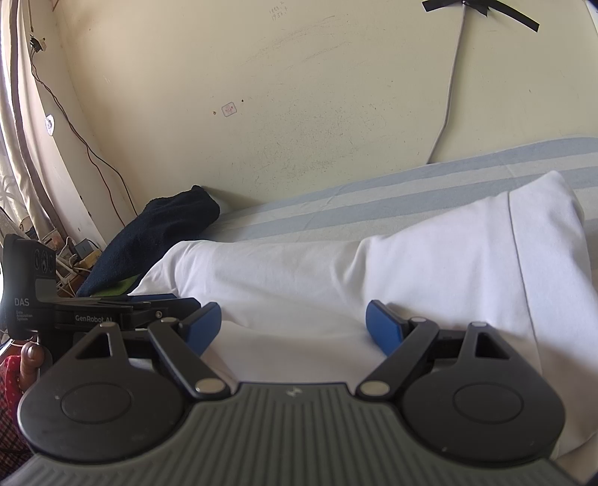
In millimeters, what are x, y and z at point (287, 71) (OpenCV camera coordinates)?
(-10, -286, 408)

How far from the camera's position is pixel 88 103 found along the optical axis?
0.65 metres

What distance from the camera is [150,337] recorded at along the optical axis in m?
0.08

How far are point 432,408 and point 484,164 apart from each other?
379mm

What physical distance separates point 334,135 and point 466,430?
1.517ft

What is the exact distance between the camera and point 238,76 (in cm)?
44.7

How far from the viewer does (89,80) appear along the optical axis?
596 millimetres

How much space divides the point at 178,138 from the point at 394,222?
527 mm

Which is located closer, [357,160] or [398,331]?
[398,331]

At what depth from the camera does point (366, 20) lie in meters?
0.31

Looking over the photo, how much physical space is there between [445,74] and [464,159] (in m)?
0.13

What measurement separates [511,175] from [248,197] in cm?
49.9

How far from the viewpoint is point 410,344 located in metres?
0.08

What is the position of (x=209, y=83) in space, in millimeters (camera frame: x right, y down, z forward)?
(-167, -316, 475)

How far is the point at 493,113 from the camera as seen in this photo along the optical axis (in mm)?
309

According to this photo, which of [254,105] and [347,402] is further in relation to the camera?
[254,105]

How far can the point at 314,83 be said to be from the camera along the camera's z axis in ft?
1.33

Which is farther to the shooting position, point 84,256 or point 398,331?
point 84,256

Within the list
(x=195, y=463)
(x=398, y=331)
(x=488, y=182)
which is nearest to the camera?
(x=195, y=463)

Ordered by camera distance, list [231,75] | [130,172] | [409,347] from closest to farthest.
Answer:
1. [409,347]
2. [231,75]
3. [130,172]

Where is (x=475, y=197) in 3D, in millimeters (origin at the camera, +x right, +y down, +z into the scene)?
(203, -50, 263)

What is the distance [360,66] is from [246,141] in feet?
0.86

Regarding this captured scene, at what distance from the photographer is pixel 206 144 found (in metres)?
0.56
